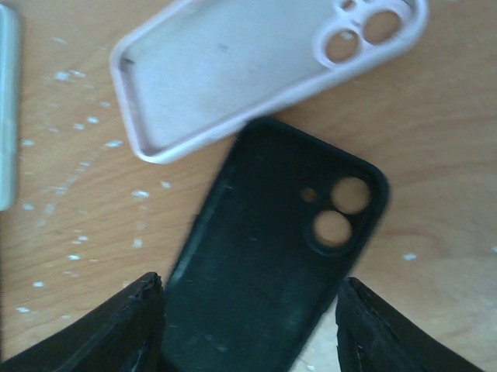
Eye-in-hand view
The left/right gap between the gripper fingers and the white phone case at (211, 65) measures 22 mm left.
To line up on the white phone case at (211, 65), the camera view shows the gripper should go up.
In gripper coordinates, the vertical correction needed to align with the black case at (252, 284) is 40 mm down.
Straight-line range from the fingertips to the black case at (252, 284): 56 mm.
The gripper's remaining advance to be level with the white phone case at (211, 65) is 102 mm.
